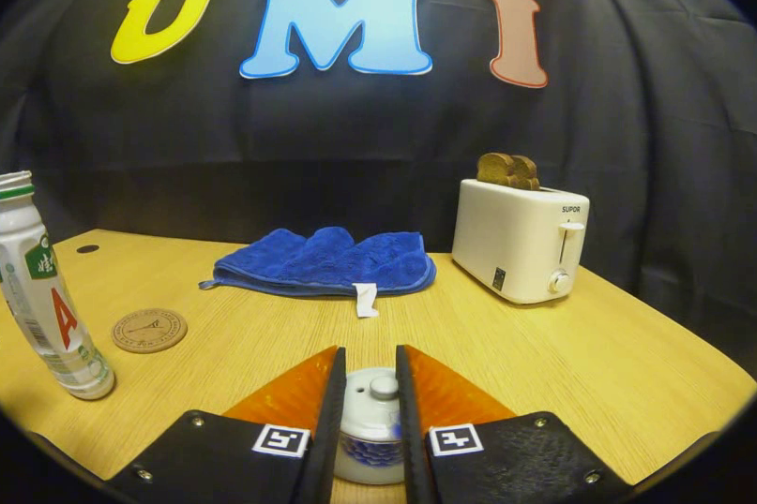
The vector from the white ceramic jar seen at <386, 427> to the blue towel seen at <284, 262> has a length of 13.1 in.
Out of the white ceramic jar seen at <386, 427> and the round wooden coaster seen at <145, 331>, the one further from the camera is the round wooden coaster.
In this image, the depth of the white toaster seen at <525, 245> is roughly 13.2 in.
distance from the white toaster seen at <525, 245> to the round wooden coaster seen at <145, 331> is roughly 17.9 in
